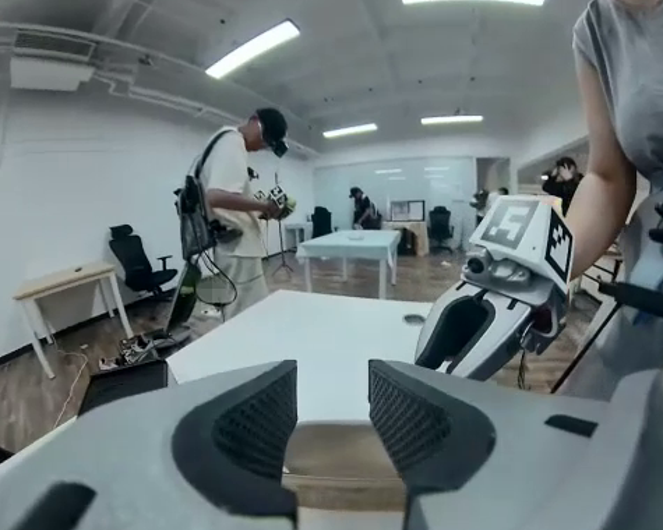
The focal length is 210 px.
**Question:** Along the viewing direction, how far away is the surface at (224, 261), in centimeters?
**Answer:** Around 97.1 cm.

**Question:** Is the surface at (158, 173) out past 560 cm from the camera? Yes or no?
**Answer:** no

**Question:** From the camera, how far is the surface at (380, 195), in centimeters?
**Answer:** The surface at (380, 195) sits about 509.8 cm away.

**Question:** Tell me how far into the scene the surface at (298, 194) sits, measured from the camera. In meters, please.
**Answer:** It's 5.249 m away.

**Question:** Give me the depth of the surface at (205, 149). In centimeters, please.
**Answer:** Maybe 85.2 cm.

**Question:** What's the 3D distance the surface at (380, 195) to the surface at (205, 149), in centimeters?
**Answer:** About 478.0 cm apart.

